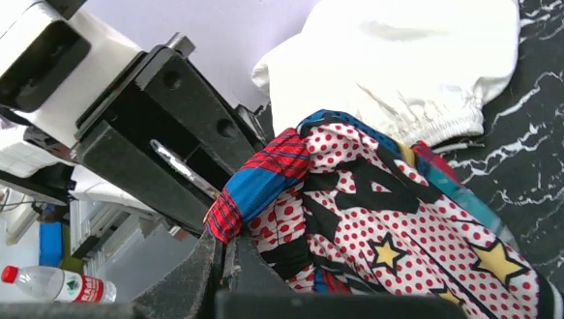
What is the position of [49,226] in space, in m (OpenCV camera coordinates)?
(-1.490, 0.430, 2.552)

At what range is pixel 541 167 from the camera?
1.529ft

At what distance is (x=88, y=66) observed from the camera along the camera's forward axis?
0.601 feet

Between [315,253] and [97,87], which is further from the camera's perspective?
[97,87]

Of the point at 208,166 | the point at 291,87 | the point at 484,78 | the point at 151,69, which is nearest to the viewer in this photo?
the point at 151,69

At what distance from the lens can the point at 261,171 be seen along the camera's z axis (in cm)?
13.9

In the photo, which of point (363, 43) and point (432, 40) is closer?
point (432, 40)

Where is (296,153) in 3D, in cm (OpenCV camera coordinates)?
(0.5, -0.2, 14.6)

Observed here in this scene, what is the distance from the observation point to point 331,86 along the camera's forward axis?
2.141ft

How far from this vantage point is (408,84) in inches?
22.40

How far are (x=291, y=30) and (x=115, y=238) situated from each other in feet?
2.06

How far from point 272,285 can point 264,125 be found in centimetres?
72.0

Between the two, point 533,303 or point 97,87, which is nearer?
point 533,303

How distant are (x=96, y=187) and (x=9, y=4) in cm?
40.0

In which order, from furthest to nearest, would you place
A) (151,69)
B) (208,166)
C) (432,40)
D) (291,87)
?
(291,87) > (432,40) > (208,166) > (151,69)

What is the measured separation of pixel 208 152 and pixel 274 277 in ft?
0.39

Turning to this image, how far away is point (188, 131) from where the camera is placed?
0.21 m

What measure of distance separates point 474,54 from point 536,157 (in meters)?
0.15

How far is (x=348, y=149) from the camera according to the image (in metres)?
0.15

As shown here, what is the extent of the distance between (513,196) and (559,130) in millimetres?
84

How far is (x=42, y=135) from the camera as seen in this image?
12.11 inches

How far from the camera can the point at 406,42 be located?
0.59 metres

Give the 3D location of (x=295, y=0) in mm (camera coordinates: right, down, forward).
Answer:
(22, -277, 752)
